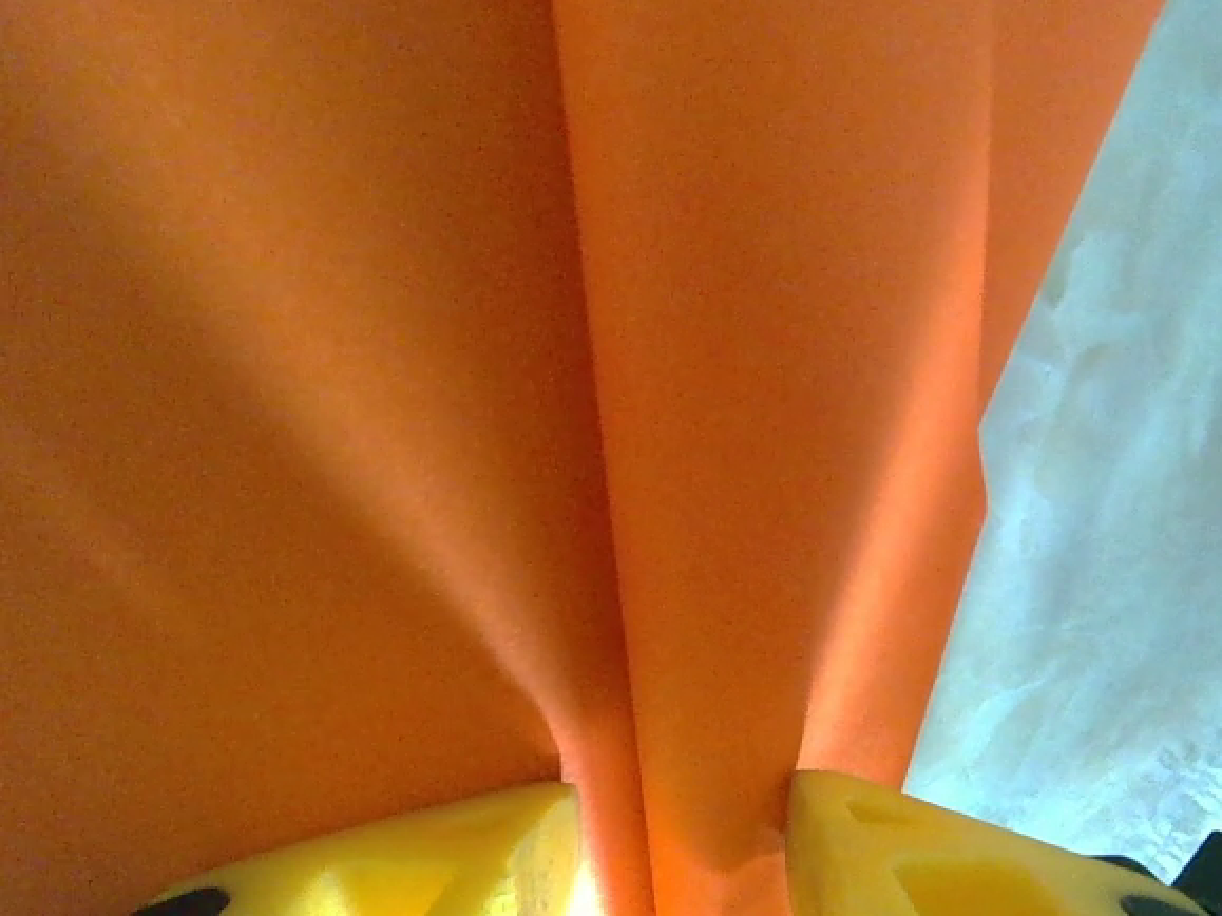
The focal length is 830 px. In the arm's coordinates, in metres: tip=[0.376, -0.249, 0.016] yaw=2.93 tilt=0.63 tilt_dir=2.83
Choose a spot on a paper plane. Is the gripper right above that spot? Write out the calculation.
Paper plane: pixel (317, 414)
Spot straight below the gripper: (666, 805)
Error right in the picture ≈ -0.028 m
Error up in the picture ≈ 0.052 m
Picture right, in the arm's axes = (cos(yaw), sin(yaw)) = (cos(2.93), sin(2.93)) = (-0.978, 0.210)
Picture up, in the arm's axes = (-sin(yaw), cos(yaw)) = (-0.210, -0.978)
Move = error right × picture right + error up × picture up = -0.028 × (-0.978, 0.210) + 0.052 × (-0.210, -0.978) = (0.016, -0.057) m
New position = tip + move = (0.376, -0.249) + (0.016, -0.057) = (0.392, -0.306) m
Distance to move = √(0.016² + (-0.057)²) = 0.059 m
Lined up (within 0.02 m)? 0.059 ≥ 0.02, so no
